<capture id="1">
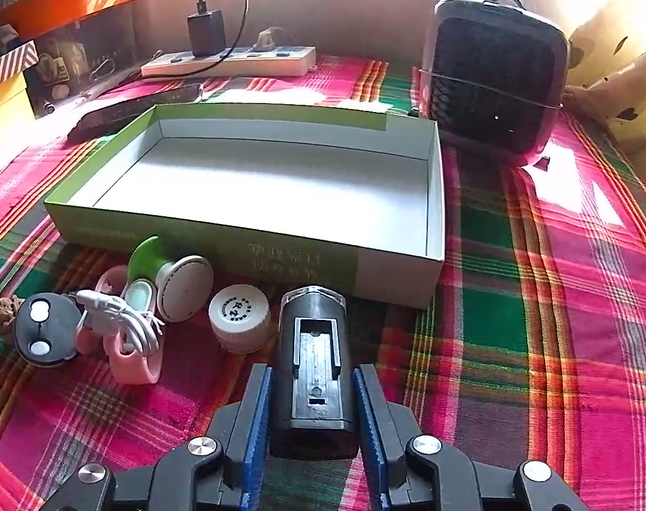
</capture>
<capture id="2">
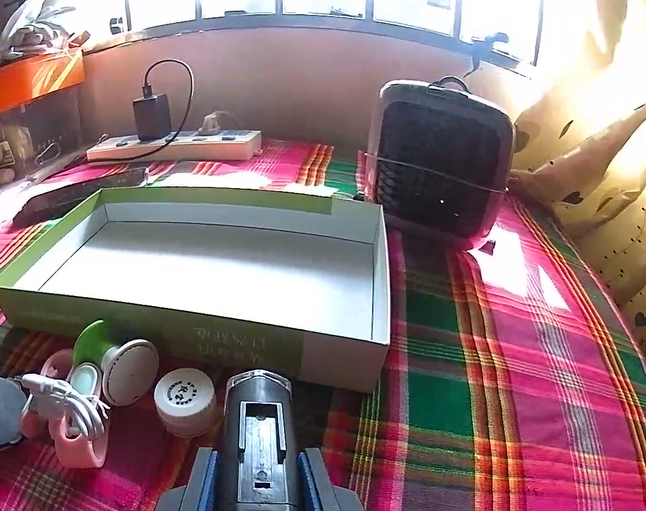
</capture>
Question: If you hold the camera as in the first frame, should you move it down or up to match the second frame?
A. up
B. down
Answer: A.

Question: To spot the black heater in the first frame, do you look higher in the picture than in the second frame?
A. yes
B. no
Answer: A.

